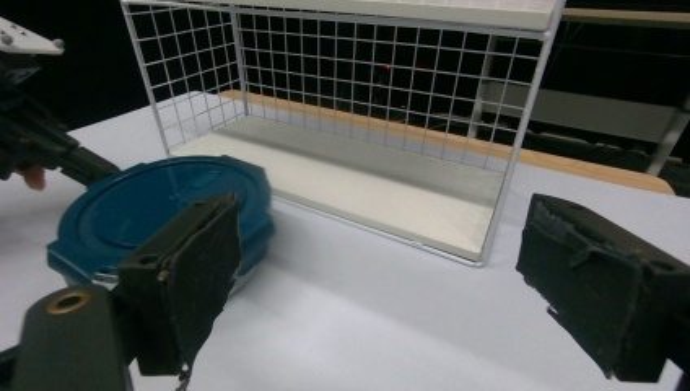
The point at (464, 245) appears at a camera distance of 12 inches.
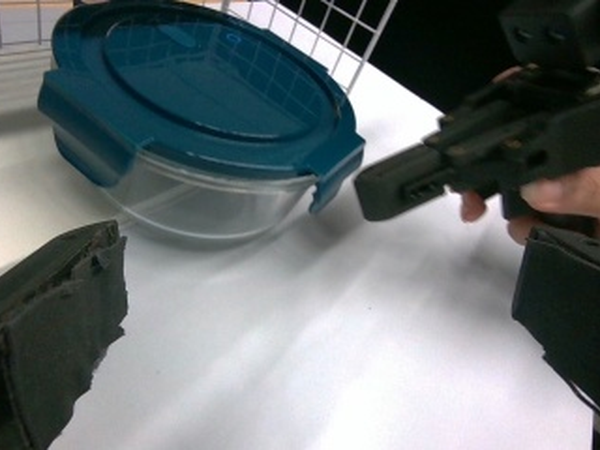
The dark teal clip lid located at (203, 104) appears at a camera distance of 7 inches.
